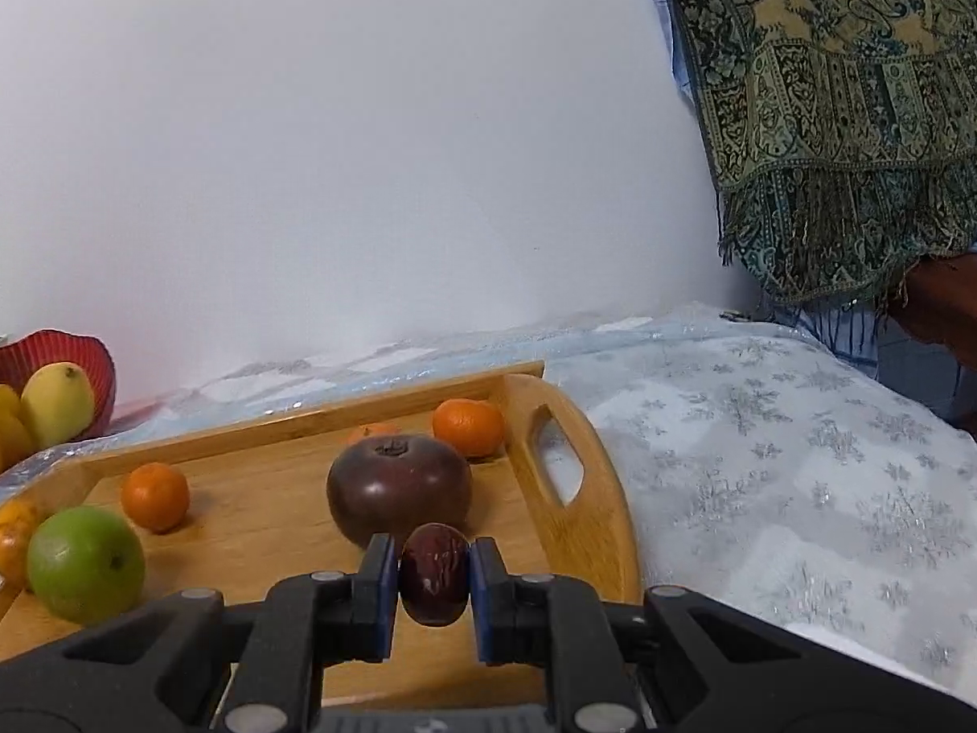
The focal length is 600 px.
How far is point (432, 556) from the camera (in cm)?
13.2
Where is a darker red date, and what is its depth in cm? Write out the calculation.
Pixel: (433, 573)
Endpoints: (434, 523), (434, 627)
Size in pixels = 627 - 523 = 104 px
Actual size ≈ 2.4 cm
Distance from the camera = focal length · actual size / size in pixels = 600 · 2.4 / 104 = 13.8 cm
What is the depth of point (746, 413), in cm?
34.3
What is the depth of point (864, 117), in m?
0.495
